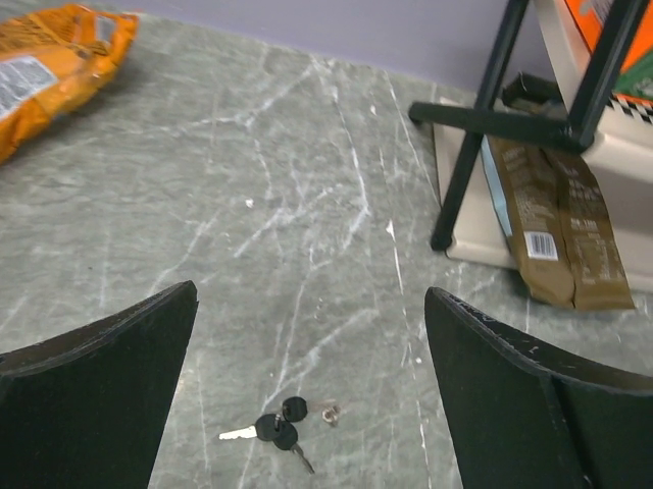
Measured against the orange snack bag at (64, 51), the key at (287, 440) falls to the right in the image.
The vertical direction in the picture that takes the orange snack bag at (64, 51) to the key at (287, 440) is down.
